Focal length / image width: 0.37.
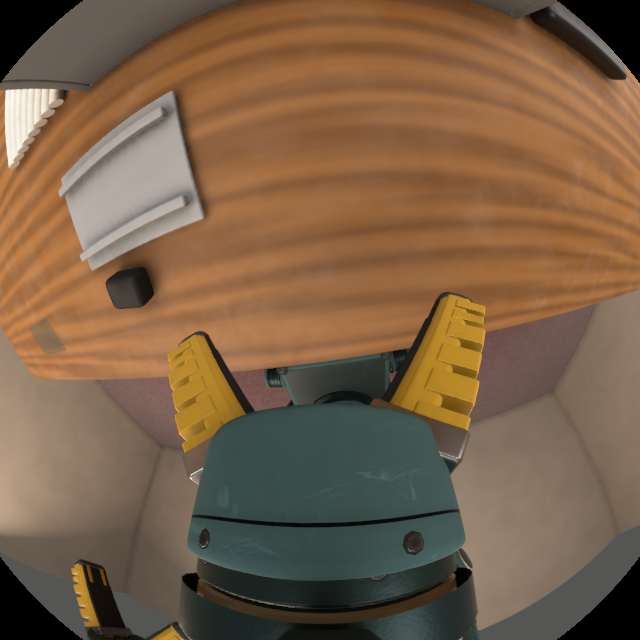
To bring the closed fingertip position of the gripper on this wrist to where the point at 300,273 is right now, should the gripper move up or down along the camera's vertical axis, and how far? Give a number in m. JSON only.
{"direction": "up", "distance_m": 0.041}

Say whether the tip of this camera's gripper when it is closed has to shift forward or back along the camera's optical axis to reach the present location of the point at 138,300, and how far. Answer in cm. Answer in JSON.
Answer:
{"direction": "forward", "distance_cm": 3.2}

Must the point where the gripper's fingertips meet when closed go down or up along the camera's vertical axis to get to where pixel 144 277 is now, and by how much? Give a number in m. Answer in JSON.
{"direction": "up", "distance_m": 0.042}

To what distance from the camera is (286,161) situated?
0.123 metres

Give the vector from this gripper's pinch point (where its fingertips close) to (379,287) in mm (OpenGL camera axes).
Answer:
(43, 33, -56)

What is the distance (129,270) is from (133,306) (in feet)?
0.097

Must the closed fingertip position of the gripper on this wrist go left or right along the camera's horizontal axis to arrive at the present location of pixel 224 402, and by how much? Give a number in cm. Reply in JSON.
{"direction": "left", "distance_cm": 3.2}

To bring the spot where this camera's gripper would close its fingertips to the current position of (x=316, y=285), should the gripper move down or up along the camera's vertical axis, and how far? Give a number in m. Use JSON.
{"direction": "up", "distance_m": 0.034}

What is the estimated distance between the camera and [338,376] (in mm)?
611

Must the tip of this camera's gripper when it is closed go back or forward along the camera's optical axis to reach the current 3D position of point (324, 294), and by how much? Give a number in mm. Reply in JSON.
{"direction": "forward", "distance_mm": 59}

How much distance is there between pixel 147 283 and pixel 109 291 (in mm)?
37

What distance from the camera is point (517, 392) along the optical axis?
1.594m

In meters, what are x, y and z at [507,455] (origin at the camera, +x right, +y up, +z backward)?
(1.656, -1.197, -1.418)

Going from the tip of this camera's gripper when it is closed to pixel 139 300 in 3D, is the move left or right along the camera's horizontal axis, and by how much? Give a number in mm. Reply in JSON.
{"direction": "left", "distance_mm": 142}

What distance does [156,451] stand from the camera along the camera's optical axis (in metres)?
1.990

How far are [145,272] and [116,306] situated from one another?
42mm

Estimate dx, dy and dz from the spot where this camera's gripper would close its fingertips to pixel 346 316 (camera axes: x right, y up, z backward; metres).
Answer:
(0.020, 0.011, -0.071)

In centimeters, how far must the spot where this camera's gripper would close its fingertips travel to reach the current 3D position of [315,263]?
6.6

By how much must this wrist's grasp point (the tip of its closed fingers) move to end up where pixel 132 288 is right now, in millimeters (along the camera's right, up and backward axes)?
(-144, 33, -25)

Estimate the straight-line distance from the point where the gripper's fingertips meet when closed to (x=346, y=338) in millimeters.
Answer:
86
